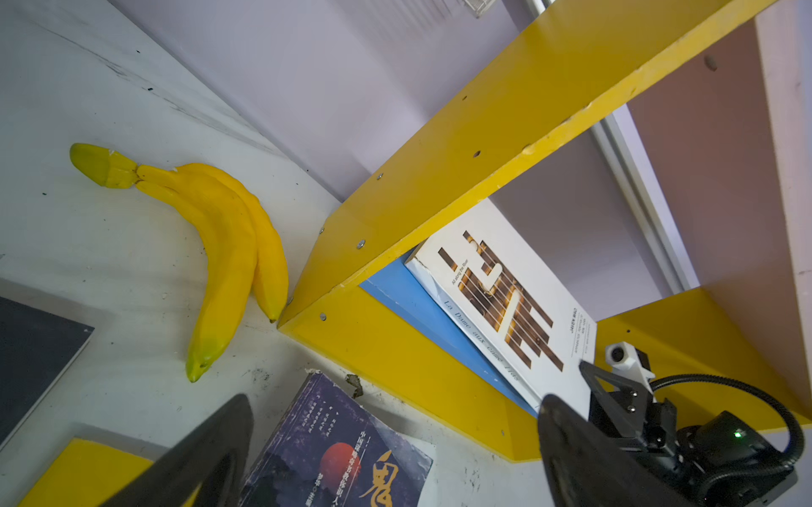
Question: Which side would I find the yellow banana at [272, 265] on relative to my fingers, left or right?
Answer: Left.

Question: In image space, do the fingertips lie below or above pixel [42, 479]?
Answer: Above.

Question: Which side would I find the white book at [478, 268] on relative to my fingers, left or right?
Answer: Right.

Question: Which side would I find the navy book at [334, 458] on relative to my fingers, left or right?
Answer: Left.

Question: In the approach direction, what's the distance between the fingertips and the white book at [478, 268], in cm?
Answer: 21.9 cm.

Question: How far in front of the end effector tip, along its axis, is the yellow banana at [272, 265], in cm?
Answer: 19.4 cm.

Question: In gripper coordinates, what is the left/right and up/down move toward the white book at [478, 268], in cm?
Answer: Right by 9.0 cm, down by 7.6 cm.

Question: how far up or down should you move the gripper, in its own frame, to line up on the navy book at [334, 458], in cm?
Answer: Down by 18.0 cm.

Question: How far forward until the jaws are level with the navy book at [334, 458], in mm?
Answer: 85 mm.

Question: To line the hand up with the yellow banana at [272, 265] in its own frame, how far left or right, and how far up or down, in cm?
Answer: Left by 13.1 cm, down by 5.8 cm.

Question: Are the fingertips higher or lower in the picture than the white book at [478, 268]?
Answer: Lower.

